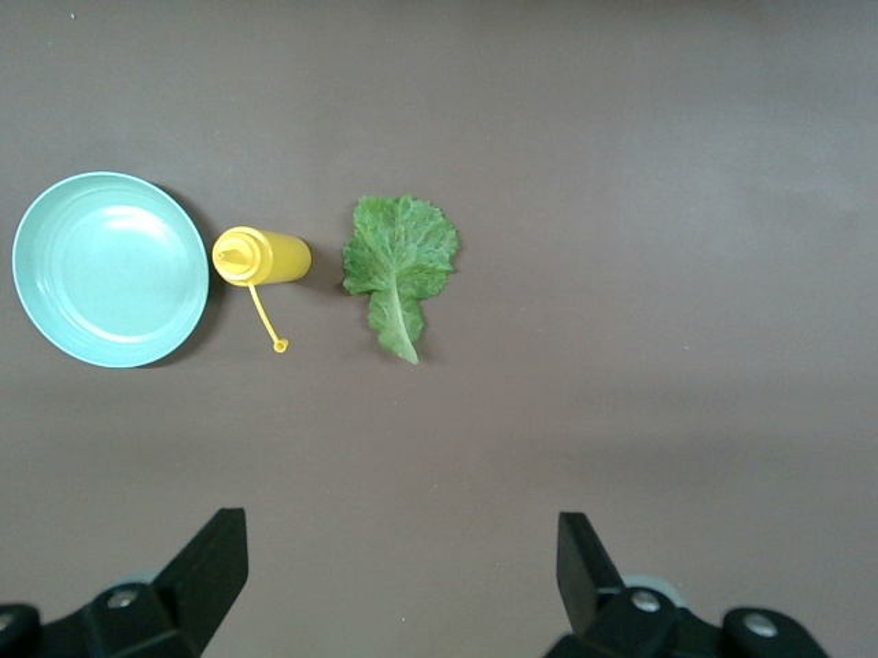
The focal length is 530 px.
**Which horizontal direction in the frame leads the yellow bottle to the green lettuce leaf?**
right

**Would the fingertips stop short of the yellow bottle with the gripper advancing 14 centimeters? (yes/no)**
yes

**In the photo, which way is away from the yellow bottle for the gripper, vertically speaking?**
down

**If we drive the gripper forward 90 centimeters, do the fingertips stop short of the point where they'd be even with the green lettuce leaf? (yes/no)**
no

